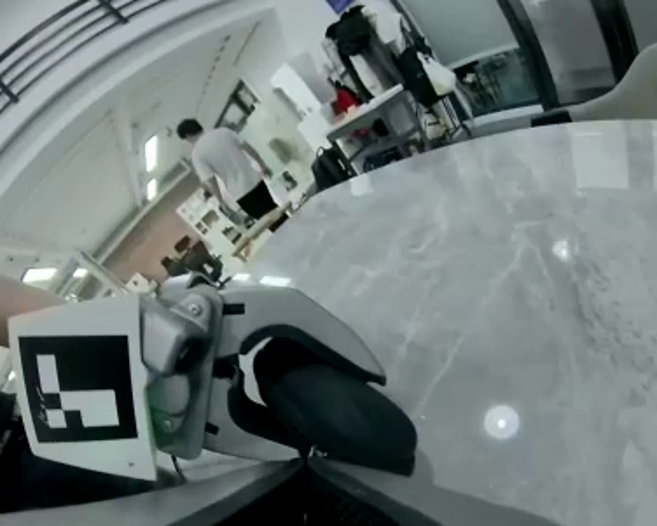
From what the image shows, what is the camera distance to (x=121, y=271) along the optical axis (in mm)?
4702

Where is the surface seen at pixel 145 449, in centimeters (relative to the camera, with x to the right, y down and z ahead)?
(-8.8, 8.4, 8.8)

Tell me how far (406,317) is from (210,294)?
16.3cm

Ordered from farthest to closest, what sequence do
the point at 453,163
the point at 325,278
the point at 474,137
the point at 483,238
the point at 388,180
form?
the point at 474,137 > the point at 388,180 > the point at 453,163 > the point at 325,278 > the point at 483,238

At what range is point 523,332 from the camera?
0.152 meters

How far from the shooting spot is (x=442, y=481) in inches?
4.24

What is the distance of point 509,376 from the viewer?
13.5 cm

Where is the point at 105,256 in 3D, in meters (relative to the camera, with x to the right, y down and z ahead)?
(-4.591, -0.402, 4.569)

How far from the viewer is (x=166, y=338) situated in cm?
10.2

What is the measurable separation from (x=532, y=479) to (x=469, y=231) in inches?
9.01

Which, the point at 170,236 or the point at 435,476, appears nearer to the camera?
the point at 435,476

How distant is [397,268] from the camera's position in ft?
0.942

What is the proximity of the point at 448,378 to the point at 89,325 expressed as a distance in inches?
8.16

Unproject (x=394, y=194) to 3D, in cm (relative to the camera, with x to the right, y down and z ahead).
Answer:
(10.9, -11.6, 45.0)

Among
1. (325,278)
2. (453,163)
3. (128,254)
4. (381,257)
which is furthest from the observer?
(128,254)

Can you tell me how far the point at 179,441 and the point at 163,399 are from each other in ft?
0.108

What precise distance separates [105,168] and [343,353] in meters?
4.779

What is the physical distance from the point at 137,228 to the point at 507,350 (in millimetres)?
6315

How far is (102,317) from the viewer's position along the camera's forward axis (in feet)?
0.304

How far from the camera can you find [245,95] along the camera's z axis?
412.0 cm

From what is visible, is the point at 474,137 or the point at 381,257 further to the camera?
the point at 474,137

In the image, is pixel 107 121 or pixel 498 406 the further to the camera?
pixel 107 121

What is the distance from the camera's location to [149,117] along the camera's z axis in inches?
126.25
